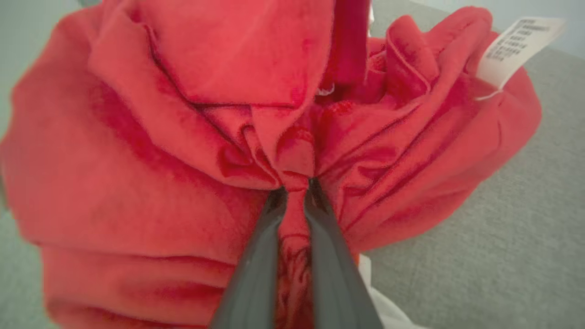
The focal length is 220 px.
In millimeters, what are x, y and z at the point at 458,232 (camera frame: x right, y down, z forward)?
(75, 27, 98)

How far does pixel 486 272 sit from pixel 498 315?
0.055 feet

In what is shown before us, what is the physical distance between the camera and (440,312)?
8.6 cm

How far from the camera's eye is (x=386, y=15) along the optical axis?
7.31 inches

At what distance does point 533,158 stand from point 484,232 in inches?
2.32

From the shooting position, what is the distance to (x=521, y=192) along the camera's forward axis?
0.11 metres

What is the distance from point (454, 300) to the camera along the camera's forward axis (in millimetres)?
87

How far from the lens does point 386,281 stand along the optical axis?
0.09 m

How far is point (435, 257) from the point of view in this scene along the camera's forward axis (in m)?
0.09

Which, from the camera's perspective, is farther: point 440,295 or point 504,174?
point 504,174

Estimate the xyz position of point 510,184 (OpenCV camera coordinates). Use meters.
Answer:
(0.111, 0.006, 0.108)

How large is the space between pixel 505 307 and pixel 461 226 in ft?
0.12

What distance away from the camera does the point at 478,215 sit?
101 mm

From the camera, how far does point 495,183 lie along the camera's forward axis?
0.354ft

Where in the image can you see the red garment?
(137, 150)
